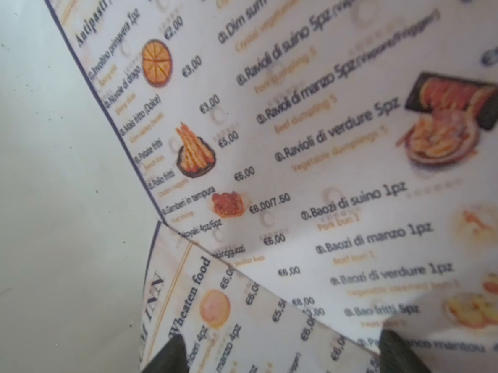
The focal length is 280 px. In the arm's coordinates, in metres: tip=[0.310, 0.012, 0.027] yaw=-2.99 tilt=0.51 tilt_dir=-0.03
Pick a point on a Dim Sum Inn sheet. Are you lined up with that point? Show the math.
Dim Sum Inn sheet: pixel (320, 85)
Spot straight below the gripper: (306, 319)
Offset right in the picture ≈ 0.003 m
Offset up in the picture ≈ 0.079 m
Picture right, in the arm's axes = (cos(yaw), sin(yaw)) = (cos(-2.99), sin(-2.99)) = (-0.989, -0.151)
Picture up, in the arm's axes = (-sin(yaw), cos(yaw)) = (0.151, -0.989)
Move = offset right × picture right + offset up × picture up = 0.003 × (-0.989, -0.151) + 0.079 × (0.151, -0.989) = (0.009, -0.079) m
New position = tip + move = (0.310, 0.012) + (0.009, -0.079) = (0.319, -0.067) m
Distance to move = √(0.009² + (-0.079)²) = 0.080 m
Lined up (within 0.02 m)? 0.080 ≥ 0.02, so no
